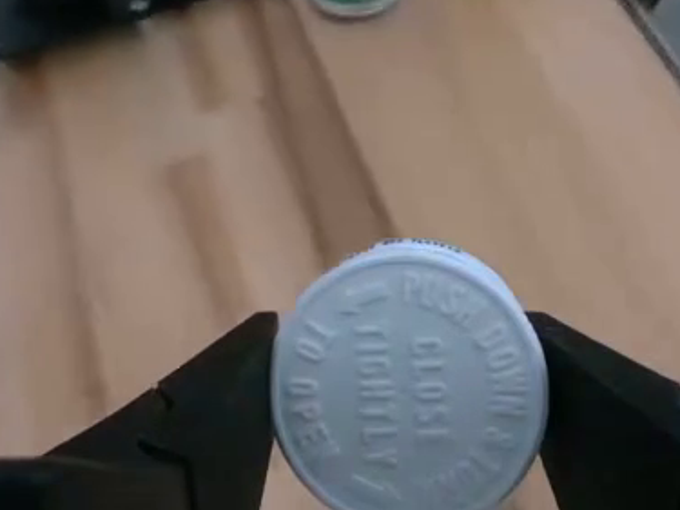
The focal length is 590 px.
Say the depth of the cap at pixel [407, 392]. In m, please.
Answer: about 0.091 m
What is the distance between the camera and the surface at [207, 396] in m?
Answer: about 0.072 m
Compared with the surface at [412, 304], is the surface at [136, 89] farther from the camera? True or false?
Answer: true
